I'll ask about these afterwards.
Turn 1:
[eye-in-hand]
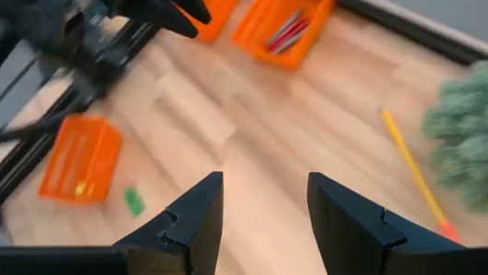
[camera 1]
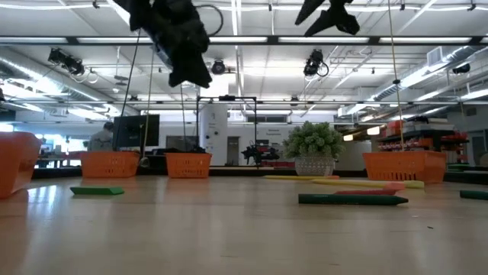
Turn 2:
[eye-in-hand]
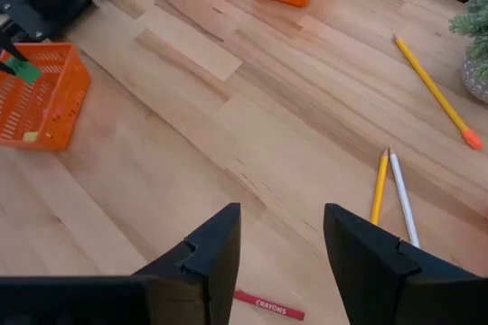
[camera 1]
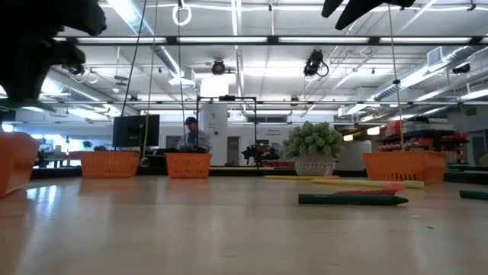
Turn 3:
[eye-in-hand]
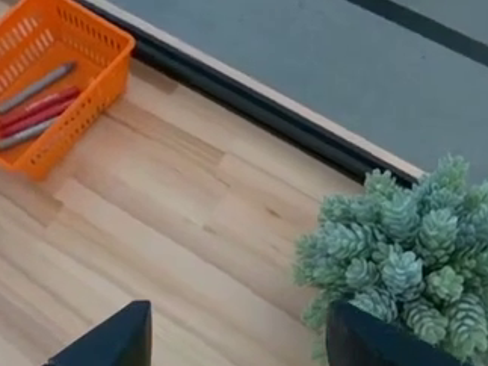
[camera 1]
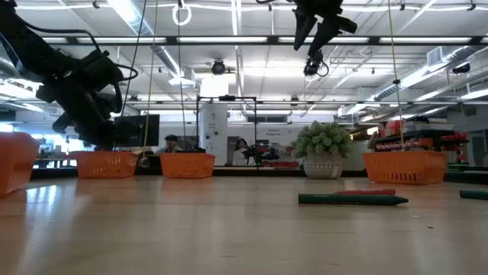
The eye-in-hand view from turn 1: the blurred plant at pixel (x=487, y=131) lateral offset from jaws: Right 7 in
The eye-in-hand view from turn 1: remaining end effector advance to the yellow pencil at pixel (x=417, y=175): 8 in
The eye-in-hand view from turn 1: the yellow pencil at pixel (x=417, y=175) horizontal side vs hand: Right
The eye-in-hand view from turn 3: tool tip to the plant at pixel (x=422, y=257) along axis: 6 in
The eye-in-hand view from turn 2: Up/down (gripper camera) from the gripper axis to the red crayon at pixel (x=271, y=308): Down
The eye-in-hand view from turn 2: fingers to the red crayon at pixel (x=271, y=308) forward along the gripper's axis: 5 in
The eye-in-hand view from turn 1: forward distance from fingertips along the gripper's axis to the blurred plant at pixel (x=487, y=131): 5 in
